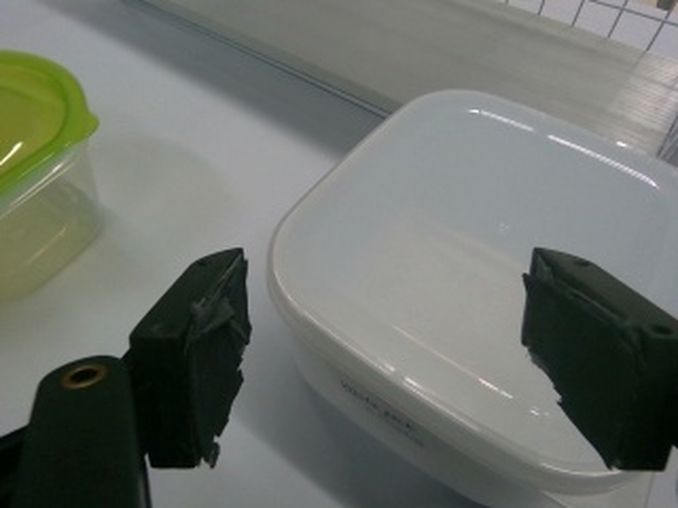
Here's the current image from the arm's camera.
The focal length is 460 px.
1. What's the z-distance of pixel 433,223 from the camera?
217 millimetres.
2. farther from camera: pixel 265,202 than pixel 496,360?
Yep.
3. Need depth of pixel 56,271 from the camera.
207 millimetres.
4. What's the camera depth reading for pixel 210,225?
225 millimetres.
